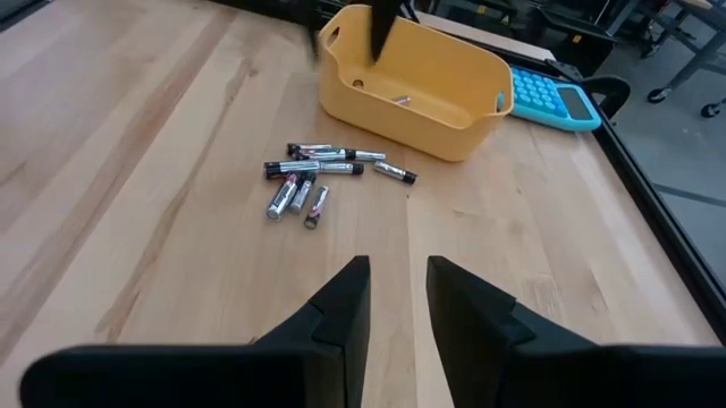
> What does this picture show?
A wooden table seen past black gripper fingers, with a small pile of batteries, a yellow basket and a blue calculator-like device on it.
> How far does the camera sit from the yellow plastic tray at 414,84? No need to be exact.
About 491 mm.
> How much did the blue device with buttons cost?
Can't tell from the photo.
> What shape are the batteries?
The batteries are cylindrical.
> 330 mm: is the yellow plastic tray at 414,84 wider than that? Reply YES or NO.
NO.
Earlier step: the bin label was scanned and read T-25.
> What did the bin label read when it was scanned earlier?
The bin label read T-25.
